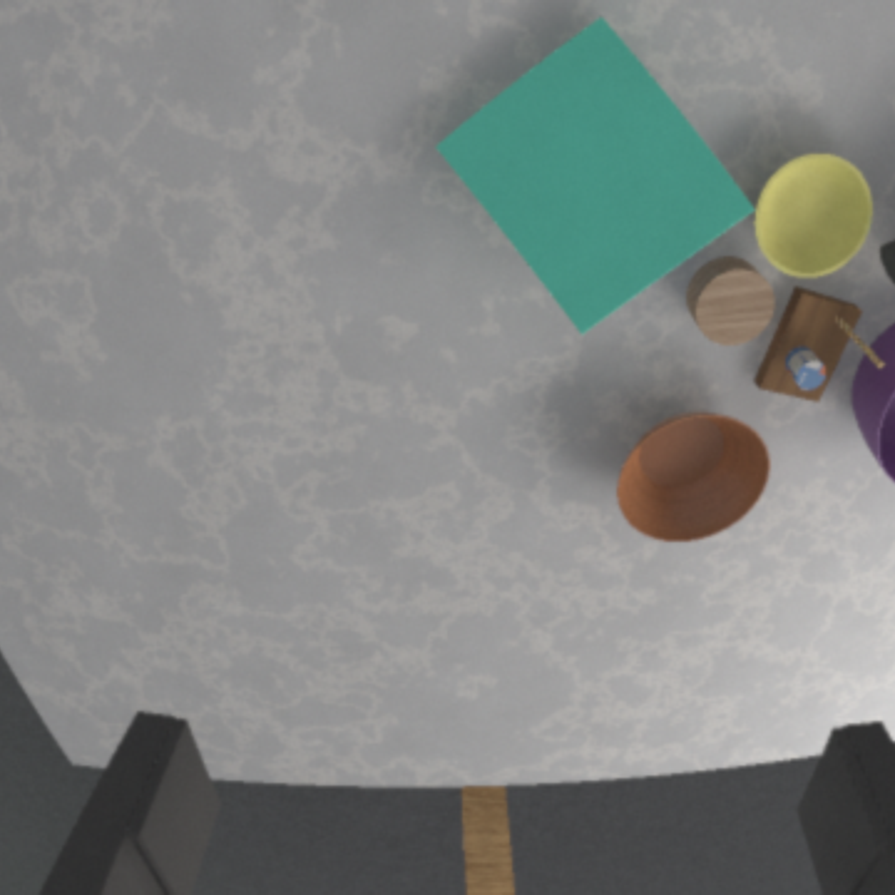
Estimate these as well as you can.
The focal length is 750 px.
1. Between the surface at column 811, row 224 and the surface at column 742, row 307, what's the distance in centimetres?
7.5
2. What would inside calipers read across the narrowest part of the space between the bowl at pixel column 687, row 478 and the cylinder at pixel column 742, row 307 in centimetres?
4.7
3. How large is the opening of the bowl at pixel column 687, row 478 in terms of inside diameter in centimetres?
11.2
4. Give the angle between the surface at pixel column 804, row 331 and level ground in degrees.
0
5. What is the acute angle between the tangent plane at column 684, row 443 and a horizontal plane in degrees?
0
